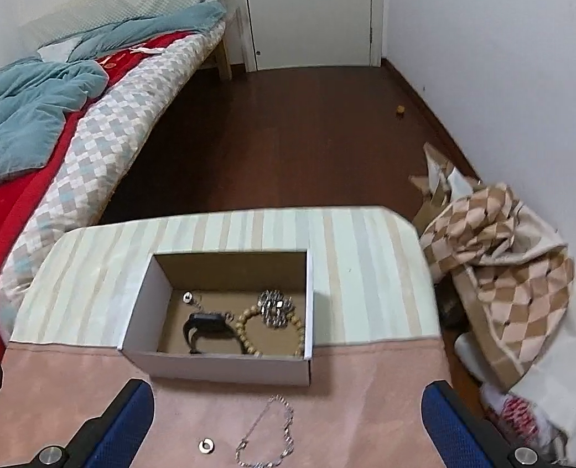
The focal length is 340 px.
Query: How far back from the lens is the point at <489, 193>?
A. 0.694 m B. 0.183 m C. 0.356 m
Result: A.
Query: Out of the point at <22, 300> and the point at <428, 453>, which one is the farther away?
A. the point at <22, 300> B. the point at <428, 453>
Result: A.
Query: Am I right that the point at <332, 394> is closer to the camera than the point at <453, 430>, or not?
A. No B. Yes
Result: A.
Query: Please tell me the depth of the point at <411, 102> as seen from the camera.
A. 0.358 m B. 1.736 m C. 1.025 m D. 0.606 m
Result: B.
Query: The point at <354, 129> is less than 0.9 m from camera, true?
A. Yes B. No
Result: B.
